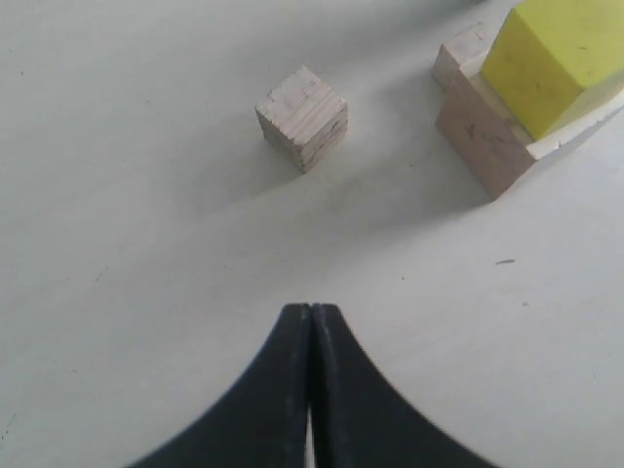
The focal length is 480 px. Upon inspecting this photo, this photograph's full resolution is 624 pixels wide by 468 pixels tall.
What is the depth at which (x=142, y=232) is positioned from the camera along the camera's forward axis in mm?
382

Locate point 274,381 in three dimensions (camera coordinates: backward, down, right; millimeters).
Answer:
(-81, 28, -6)

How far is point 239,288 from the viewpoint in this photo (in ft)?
1.196

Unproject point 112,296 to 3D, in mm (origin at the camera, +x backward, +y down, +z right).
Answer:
(-369, 64, -150)

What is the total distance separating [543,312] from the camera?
0.347 meters

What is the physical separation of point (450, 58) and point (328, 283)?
0.195 meters

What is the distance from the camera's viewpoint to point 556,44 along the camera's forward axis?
25.3 centimetres

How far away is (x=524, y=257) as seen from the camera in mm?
359

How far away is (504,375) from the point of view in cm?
33.6

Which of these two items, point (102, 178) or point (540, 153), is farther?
point (102, 178)

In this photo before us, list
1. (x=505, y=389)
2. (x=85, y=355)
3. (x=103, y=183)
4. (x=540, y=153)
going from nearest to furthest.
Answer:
(x=540, y=153) < (x=505, y=389) < (x=85, y=355) < (x=103, y=183)

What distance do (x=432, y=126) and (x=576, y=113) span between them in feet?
0.400

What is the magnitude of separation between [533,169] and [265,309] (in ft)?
0.702

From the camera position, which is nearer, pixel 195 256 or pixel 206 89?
pixel 195 256

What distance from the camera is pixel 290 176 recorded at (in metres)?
0.389

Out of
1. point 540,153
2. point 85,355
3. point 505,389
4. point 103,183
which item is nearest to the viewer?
point 540,153

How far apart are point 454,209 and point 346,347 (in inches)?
11.80

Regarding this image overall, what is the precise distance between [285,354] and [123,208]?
1.095 feet

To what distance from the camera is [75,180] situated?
0.399 metres

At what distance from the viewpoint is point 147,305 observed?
36.5 centimetres

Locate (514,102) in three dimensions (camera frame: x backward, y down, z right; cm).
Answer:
(-30.2, -6.8, 12.8)

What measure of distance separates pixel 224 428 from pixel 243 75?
38.5cm

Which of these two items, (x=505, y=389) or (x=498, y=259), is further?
(x=498, y=259)
